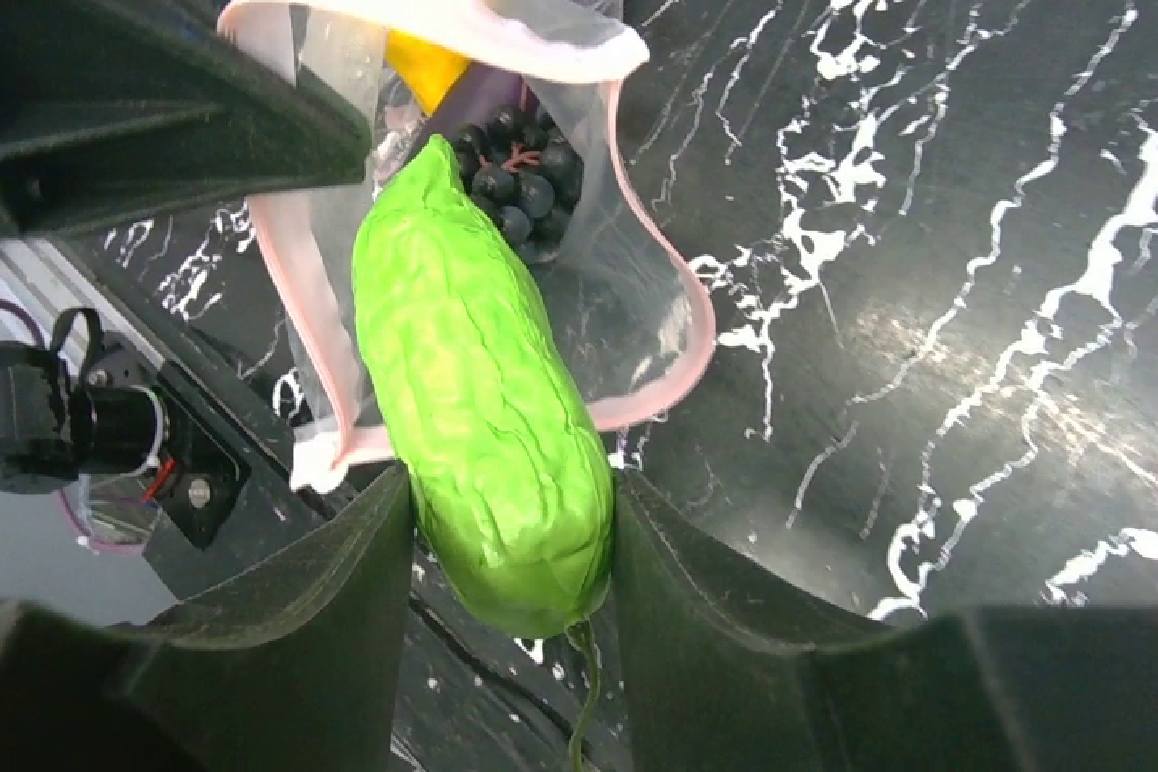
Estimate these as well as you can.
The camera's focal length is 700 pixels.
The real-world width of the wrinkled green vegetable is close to 1.5 inches.
